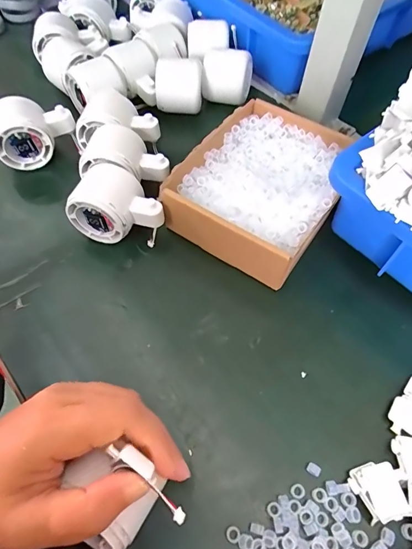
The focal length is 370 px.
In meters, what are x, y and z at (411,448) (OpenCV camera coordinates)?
(0.147, 0.124, 0.265)

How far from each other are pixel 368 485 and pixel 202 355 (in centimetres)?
14.4

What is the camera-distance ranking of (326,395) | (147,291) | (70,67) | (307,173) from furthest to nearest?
1. (70,67)
2. (307,173)
3. (147,291)
4. (326,395)

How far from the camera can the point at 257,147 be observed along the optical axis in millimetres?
386

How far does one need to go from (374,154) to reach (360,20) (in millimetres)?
158

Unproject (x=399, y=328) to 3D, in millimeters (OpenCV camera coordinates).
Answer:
(166, 47, 319)

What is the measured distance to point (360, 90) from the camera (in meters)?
0.562

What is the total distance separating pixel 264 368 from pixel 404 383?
0.110 metres

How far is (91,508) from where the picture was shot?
0.578ft

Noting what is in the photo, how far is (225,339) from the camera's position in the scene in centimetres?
31.1

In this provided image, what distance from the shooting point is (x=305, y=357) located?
1.002ft

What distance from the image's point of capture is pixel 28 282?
332mm

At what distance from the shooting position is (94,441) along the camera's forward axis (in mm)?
188

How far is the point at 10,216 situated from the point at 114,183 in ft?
0.579

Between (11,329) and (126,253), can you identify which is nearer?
(11,329)

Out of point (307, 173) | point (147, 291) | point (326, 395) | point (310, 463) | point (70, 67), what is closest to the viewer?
point (310, 463)

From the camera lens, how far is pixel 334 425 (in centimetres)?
27.7

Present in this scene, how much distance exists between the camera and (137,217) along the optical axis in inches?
13.15

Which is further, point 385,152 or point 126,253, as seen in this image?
point 126,253

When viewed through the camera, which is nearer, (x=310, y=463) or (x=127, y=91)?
(x=310, y=463)

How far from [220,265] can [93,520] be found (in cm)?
22.7

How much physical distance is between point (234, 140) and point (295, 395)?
254mm

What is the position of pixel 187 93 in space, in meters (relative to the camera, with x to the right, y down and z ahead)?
(-0.021, -0.210, 0.430)
